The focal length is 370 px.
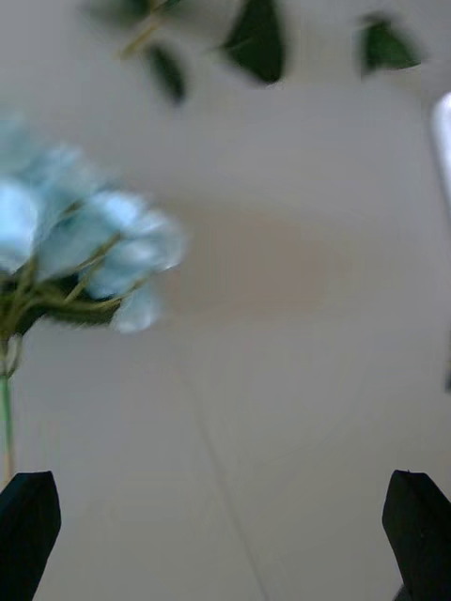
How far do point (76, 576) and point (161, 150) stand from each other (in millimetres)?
296

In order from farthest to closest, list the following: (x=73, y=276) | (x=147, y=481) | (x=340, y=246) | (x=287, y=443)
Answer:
(x=340, y=246)
(x=287, y=443)
(x=147, y=481)
(x=73, y=276)

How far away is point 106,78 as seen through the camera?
0.253 m

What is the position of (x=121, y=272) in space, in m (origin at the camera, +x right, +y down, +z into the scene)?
(-0.050, -0.014, 0.180)

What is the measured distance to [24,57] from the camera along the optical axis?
0.225 m

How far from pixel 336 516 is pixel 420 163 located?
1.433ft

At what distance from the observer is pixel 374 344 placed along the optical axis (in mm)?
411

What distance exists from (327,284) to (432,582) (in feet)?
1.003

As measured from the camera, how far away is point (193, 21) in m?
0.292

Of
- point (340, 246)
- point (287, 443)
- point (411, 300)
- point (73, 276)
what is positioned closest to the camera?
point (73, 276)

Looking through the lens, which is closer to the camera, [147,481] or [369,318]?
[147,481]

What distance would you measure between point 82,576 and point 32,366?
14.1 cm

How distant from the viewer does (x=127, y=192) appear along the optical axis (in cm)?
25.9

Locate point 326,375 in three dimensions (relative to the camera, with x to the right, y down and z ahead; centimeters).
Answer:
(10.2, 7.4, 36.7)

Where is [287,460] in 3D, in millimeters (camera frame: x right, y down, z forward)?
(58, 147, 336)

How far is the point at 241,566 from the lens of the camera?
30.5 centimetres

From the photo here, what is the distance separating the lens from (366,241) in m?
0.409

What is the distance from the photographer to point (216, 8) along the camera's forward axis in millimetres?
305

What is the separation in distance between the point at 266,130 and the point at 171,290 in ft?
0.575

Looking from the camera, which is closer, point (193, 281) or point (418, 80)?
point (193, 281)

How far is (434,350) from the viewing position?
485mm

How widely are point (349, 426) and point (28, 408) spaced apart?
30.5 cm
